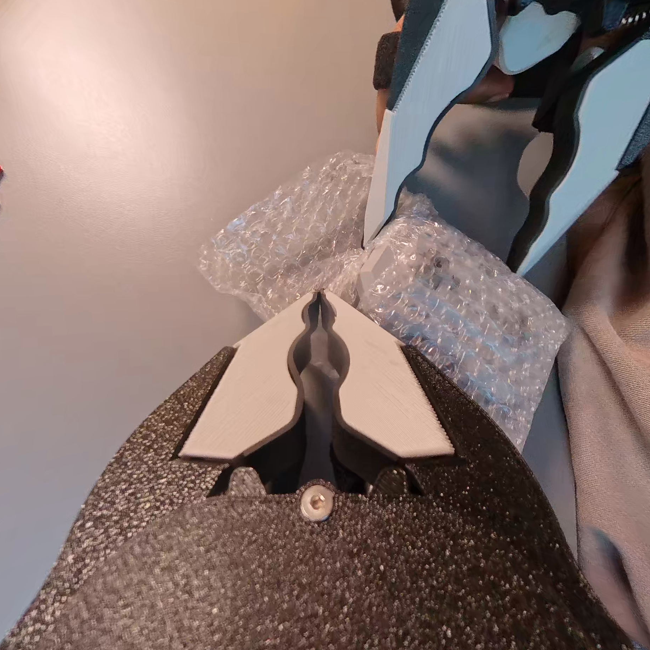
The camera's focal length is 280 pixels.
### Of the point at x=585, y=147 and the point at x=611, y=549, which sits deeper in the scene?
It's the point at x=611, y=549.

### Of the point at x=156, y=161 and the point at x=71, y=604, which sits deeper in the scene?
It's the point at x=156, y=161.

### Of the point at x=113, y=25 and the point at x=348, y=25, which sits deeper in the scene?
It's the point at x=348, y=25.

